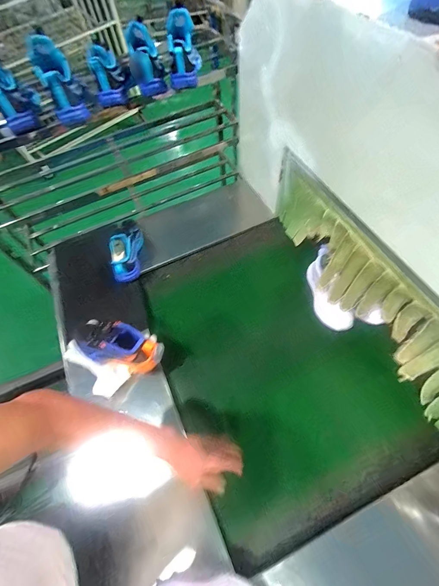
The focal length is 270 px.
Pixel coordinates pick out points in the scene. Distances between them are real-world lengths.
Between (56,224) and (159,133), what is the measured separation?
586mm

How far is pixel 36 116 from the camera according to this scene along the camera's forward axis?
0.716 m

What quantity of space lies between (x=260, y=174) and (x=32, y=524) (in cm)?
126.2

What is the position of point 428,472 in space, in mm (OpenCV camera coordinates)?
(461, 395, 604)

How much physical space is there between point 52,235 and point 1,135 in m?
0.499

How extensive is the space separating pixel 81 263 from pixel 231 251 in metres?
0.643

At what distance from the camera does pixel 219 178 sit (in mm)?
1250

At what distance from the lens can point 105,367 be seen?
712mm

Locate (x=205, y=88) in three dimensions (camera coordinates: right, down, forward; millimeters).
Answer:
(-56, -816, 1093)

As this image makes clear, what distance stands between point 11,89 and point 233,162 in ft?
2.492

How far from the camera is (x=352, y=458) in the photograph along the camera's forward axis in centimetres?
61.8

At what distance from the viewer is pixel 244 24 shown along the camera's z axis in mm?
672

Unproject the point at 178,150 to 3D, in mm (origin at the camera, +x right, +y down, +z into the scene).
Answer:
(-167, -582, 1119)

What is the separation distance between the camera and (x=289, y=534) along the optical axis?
55.8 centimetres

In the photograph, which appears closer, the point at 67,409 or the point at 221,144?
the point at 67,409

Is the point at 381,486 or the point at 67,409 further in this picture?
the point at 381,486

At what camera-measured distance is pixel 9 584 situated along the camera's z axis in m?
0.316

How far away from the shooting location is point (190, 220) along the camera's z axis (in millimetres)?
1027

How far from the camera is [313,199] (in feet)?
2.366

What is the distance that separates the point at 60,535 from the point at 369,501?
57.8 cm

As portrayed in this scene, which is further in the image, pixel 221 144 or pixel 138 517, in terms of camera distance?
pixel 221 144

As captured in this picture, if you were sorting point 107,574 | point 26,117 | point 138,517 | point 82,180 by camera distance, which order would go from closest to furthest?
point 107,574, point 138,517, point 26,117, point 82,180

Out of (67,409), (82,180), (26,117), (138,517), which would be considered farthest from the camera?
(82,180)
